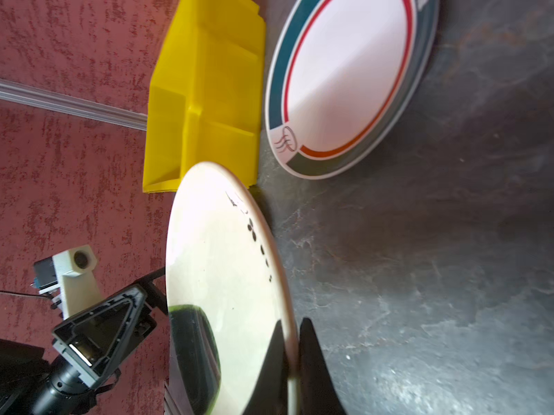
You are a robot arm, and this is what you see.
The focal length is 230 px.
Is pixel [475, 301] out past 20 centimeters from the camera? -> No
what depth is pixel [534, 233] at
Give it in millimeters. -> ~104 millimeters
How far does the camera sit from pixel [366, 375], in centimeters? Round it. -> ~17 centimeters
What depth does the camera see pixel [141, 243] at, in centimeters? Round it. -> ~72 centimeters
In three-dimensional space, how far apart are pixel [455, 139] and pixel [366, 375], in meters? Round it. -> ~0.17 meters
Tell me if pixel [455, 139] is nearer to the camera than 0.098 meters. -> No
